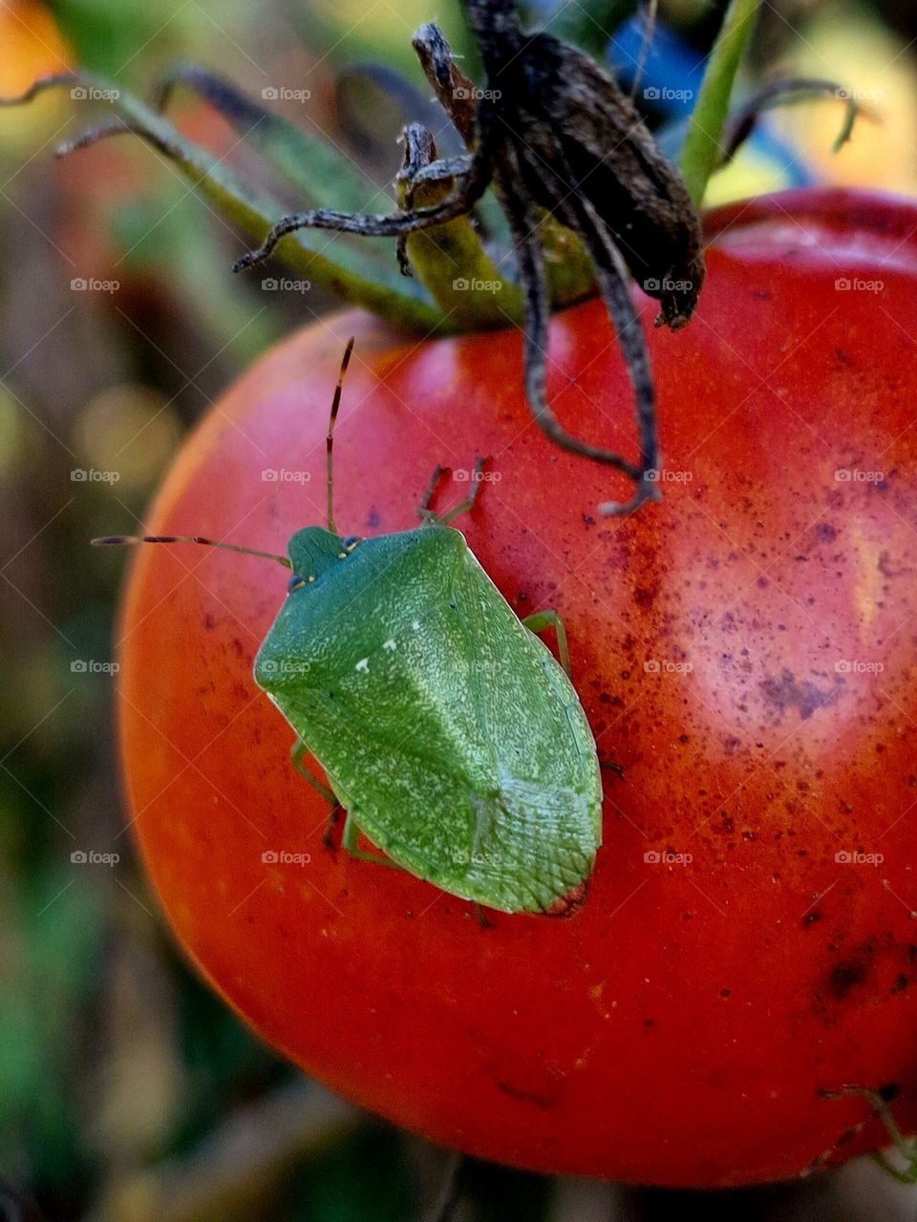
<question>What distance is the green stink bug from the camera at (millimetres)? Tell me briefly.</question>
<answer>The z-distance from the camera to the green stink bug is 60mm.</answer>
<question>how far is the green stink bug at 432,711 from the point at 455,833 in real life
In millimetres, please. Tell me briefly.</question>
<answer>The distance of the point at 455,833 from the green stink bug at 432,711 is about 4mm.</answer>
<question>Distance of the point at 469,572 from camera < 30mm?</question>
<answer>No.</answer>
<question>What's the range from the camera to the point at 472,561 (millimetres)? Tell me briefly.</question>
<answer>The range from the camera to the point at 472,561 is 60mm.</answer>
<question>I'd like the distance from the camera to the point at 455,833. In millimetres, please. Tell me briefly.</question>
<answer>The camera is separated from the point at 455,833 by 59mm.</answer>
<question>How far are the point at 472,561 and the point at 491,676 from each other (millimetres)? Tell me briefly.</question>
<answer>From the point at 472,561 to the point at 491,676 it is 4mm.</answer>
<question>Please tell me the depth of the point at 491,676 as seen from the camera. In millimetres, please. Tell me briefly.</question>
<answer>The z-distance from the camera to the point at 491,676 is 60mm.</answer>
